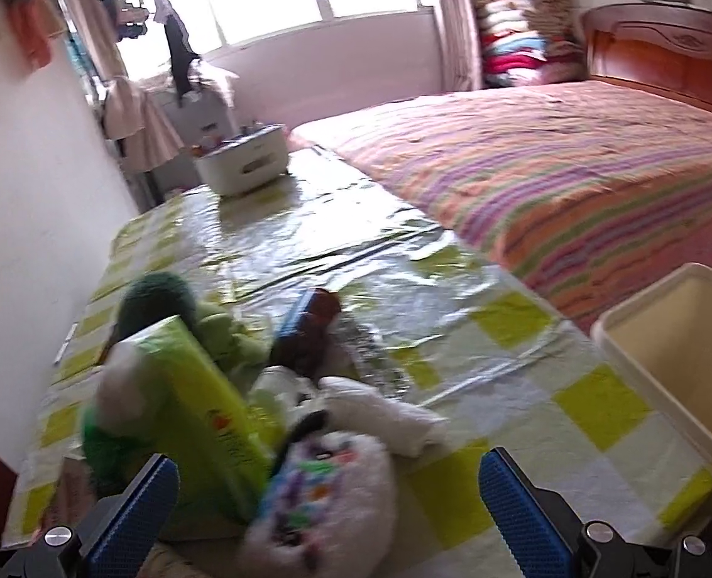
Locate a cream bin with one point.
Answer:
[706, 372]

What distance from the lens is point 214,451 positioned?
0.172 meters

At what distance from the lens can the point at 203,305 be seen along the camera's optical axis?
0.314 meters

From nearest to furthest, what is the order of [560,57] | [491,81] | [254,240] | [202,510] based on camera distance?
[202,510] < [254,240] < [560,57] < [491,81]

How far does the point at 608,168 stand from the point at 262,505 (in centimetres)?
70.3

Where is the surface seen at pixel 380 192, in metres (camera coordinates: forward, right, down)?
(0.620, 0.041, -0.159)

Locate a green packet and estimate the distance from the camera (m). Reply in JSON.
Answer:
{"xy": [203, 403], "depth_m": 0.177}

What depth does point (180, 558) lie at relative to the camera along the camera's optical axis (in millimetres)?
167

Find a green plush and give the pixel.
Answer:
[166, 309]

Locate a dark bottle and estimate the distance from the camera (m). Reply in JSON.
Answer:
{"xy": [304, 328], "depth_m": 0.289}

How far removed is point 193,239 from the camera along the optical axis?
663 mm

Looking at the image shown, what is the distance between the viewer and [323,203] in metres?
0.635

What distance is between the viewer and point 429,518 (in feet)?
0.595

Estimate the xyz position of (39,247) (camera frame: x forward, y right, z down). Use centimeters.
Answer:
(71.8, -77.4, -13.9)

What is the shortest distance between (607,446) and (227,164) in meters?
0.802

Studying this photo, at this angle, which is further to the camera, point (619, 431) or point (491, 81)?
point (491, 81)

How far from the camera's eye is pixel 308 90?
2.582 m

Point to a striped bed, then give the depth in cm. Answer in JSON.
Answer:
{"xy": [580, 183], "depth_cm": 49.9}

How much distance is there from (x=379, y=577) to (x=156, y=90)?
225.5 centimetres

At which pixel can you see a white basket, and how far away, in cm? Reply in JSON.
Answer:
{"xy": [241, 161], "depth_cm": 77.2}

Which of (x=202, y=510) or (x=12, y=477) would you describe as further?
(x=12, y=477)

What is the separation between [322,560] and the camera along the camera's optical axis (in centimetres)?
13.5

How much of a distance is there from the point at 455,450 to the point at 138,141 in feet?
6.404
